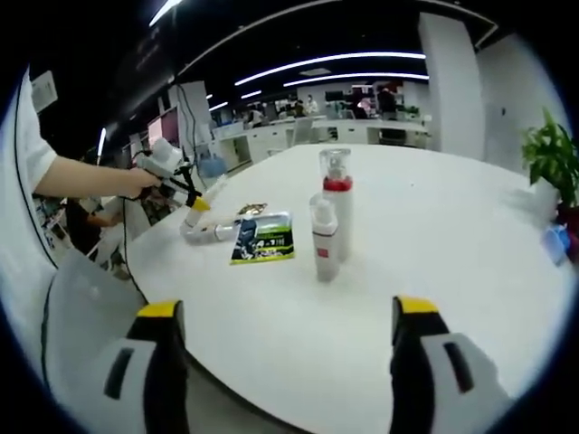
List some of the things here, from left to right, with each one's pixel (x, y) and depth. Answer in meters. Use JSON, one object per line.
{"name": "clear plastic bottle", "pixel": [201, 234], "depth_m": 0.381}
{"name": "blue plastic object", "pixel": [213, 166], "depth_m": 3.462}
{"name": "black and green packet", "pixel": [266, 237], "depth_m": 0.369}
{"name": "white chair", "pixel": [302, 128], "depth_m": 1.930}
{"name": "white bottle with red band", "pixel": [325, 222], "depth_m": 0.217}
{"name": "white bottle with red band", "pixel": [337, 183], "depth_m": 0.231}
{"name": "green potted plant", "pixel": [412, 112], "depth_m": 3.677}

